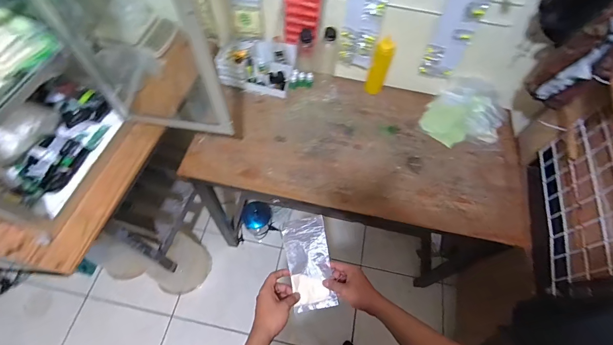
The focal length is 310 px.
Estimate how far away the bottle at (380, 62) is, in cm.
99.1
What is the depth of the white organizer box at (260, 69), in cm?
102.6
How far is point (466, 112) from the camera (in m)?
0.93
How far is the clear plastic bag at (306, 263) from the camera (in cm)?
68.8
